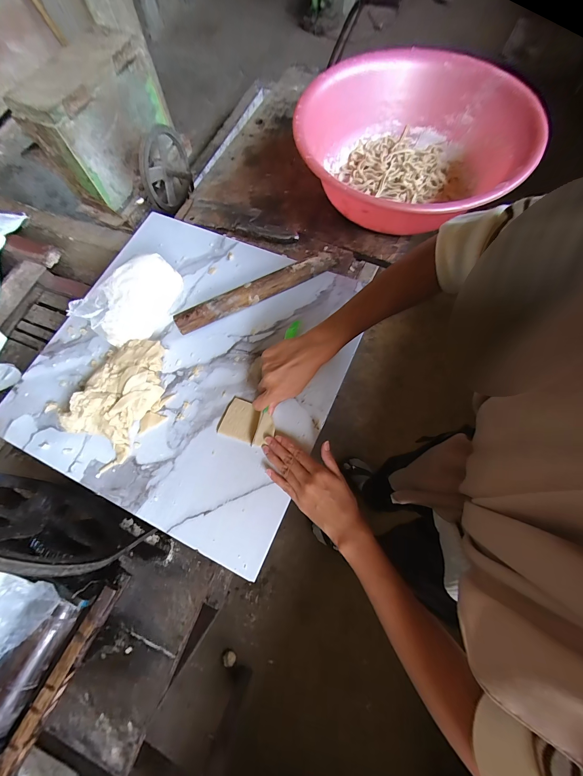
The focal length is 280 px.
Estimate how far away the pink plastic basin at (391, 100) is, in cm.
53.1
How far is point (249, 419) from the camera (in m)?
0.430
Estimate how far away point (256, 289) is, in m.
0.472
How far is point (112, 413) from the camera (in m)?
0.406
